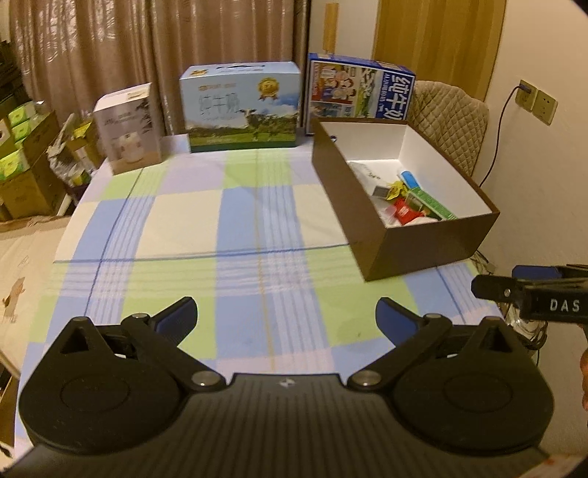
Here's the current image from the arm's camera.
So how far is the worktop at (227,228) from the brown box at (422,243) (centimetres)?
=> About 32.2 centimetres apart.
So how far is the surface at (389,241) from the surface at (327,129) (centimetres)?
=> About 33.7 centimetres apart.
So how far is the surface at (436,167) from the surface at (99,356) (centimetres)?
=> About 62.3 centimetres apart.
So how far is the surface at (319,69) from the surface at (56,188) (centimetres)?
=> About 120.5 centimetres apart.
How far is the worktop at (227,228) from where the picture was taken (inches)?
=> The depth is 18.7 inches.
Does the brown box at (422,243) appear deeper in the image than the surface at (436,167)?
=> No
